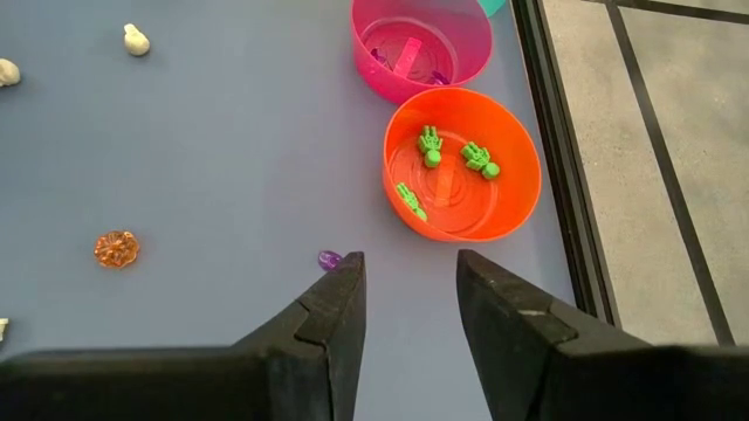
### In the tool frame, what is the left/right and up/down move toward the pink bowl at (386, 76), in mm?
Left: 0 millimetres, then up: 48 millimetres.

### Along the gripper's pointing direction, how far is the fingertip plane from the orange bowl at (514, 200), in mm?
~176 millimetres.

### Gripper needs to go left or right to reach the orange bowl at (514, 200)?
Right.

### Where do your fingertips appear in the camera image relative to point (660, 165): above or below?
Below.

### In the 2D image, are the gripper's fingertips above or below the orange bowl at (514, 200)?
Below.

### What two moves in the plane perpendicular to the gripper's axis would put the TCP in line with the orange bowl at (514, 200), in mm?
Right: 96 millimetres, then down: 40 millimetres.

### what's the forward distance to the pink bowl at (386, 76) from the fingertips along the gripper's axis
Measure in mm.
~213 millimetres.

